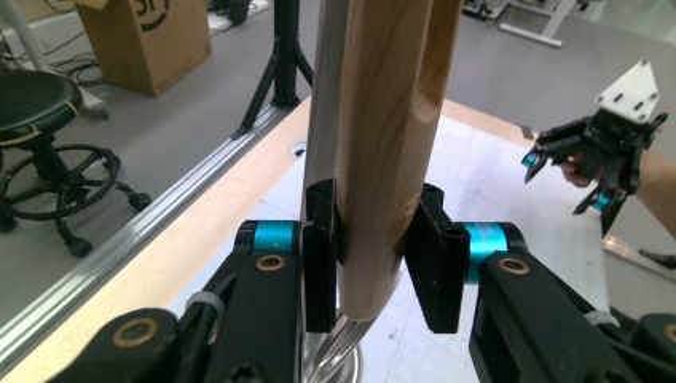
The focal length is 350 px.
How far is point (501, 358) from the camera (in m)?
0.07
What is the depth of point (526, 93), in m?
2.11
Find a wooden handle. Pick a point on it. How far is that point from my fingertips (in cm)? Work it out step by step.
Where the fingertips would meet: at (367, 214), depth: about 11.4 cm
Wooden handle: at (400, 37), depth: about 6.1 cm
Forward = object depth - fingertip depth = 6.1 - 11.4 = -5.3 cm
Right of the fingertips: about 0.2 cm
Down from the fingertips: about -3.5 cm
Straight-line distance = sqrt(forward^2 + right^2 + down^2) = sqrt((-5.3)^2 + 0.2^2 + (-3.5)^2) = 6.4 cm
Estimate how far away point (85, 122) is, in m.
1.50
